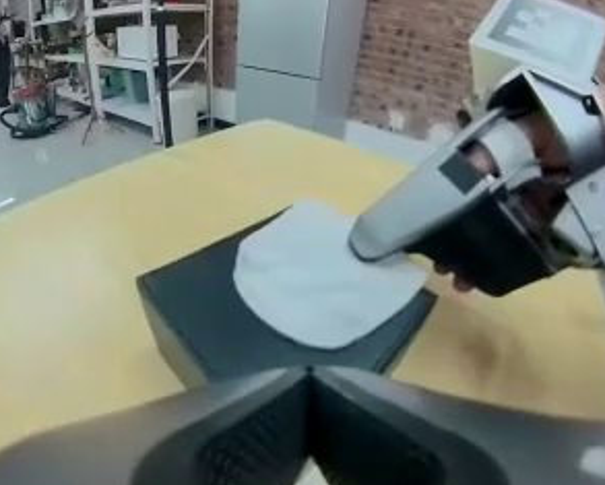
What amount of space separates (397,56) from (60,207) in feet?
6.096

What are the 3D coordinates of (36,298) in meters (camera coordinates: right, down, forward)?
(-0.208, 0.048, 0.200)

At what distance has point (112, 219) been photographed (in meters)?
0.284

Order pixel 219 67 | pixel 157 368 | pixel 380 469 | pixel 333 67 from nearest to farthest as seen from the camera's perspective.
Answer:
pixel 380 469, pixel 157 368, pixel 333 67, pixel 219 67

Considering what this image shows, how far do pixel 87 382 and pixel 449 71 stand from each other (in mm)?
1931

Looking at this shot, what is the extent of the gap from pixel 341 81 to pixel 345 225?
1.662 m

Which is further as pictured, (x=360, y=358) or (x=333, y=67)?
(x=333, y=67)

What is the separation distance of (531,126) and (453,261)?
0.086 meters

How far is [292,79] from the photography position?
1.393 m

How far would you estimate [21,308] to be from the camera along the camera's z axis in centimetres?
19.0

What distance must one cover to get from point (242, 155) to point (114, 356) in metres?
0.327

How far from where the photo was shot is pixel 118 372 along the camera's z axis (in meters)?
0.175

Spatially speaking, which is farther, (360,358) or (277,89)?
(277,89)

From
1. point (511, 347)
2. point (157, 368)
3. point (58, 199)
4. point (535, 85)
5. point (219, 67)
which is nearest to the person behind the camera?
point (535, 85)

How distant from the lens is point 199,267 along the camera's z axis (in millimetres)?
159

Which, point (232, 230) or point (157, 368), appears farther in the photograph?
point (232, 230)

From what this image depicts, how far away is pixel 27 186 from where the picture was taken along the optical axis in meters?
1.558

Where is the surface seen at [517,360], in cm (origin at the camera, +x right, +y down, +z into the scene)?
(17.1, 9.8, 21.7)

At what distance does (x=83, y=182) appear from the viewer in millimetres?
327

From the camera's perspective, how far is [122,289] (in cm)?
22.4

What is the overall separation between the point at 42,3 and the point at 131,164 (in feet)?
14.691

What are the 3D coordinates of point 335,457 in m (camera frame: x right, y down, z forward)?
(0.010, 0.065, 0.085)

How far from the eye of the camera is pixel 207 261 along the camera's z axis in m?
0.163
